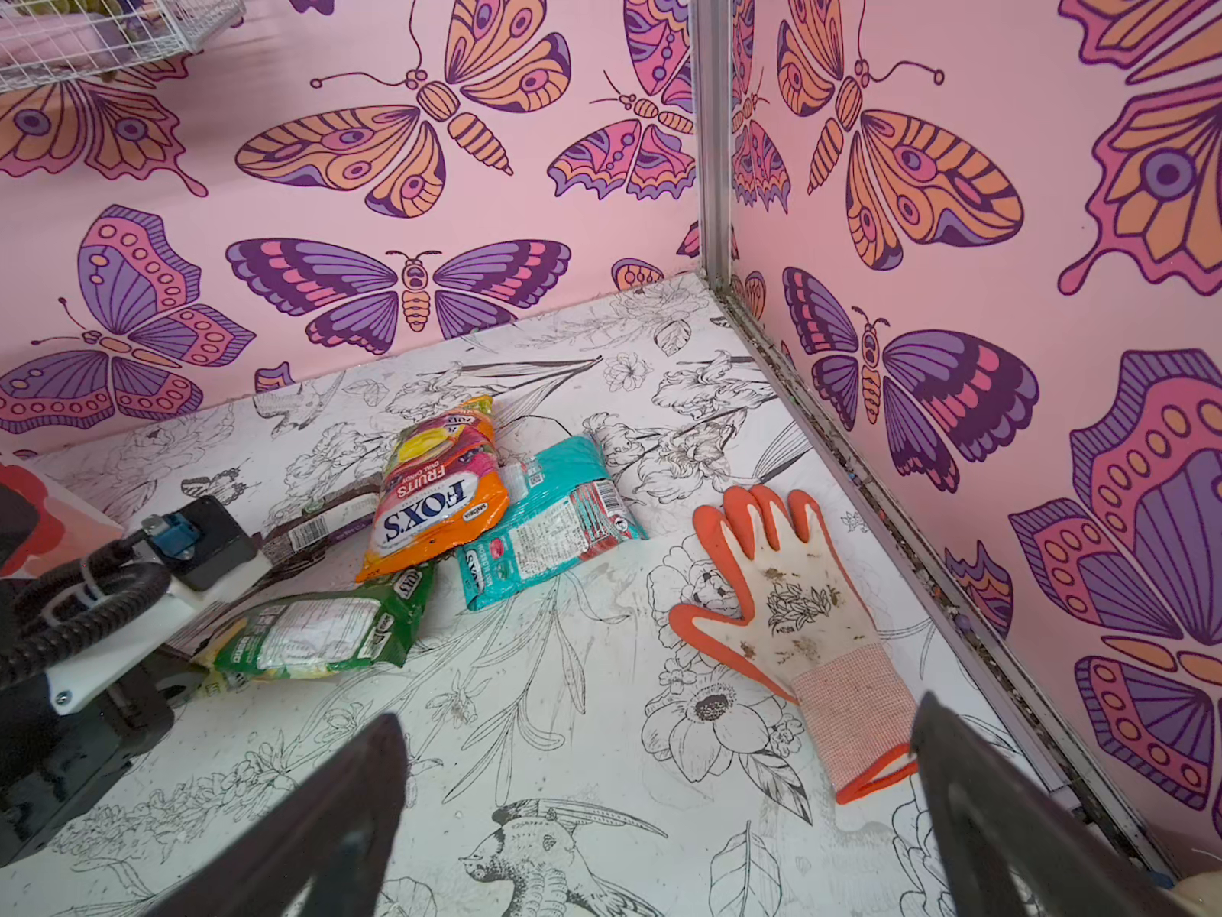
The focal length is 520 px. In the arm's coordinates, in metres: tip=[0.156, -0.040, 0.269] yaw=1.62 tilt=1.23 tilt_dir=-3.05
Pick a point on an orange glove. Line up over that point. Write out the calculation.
Orange glove: pixel (787, 604)
Going straight down, the gripper lands at: (723, 898)
Error right in the image: about 0.062 m
Error up in the image: about 0.150 m
Image right, in the arm's axes = (cos(yaw), sin(yaw)) = (cos(1.62), sin(1.62)) = (-0.049, 0.999)
Image up, in the arm's axes = (-sin(yaw), cos(yaw)) = (-0.999, -0.049)
Move = error right * image right + error up * image up = 0.062 * (-0.049, 0.999) + 0.150 * (-0.999, -0.049) = (-0.153, 0.055) m
Target = tip + move = (0.156, -0.040) + (-0.153, 0.055) = (0.003, 0.015) m
Distance to move = sqrt((-0.153)^2 + 0.055^2) = 0.163 m
Lined up before moving (within 0.02 m)? 0.163 >= 0.02, so no
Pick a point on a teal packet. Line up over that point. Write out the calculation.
Teal packet: pixel (551, 532)
Going straight down, the gripper lands at: (723, 898)
Error right in the image: about -0.119 m
Error up in the image: about 0.222 m
Image right, in the arm's axes = (cos(yaw), sin(yaw)) = (cos(1.62), sin(1.62)) = (-0.049, 0.999)
Image up, in the arm's axes = (-sin(yaw), cos(yaw)) = (-0.999, -0.049)
Move = error right * image right + error up * image up = -0.119 * (-0.049, 0.999) + 0.222 * (-0.999, -0.049) = (-0.216, -0.130) m
Target = tip + move = (0.156, -0.040) + (-0.216, -0.130) = (-0.060, -0.170) m
Distance to move = sqrt((-0.216)^2 + (-0.130)^2) = 0.252 m
Lined up before moving (within 0.02 m)? 0.252 >= 0.02, so no
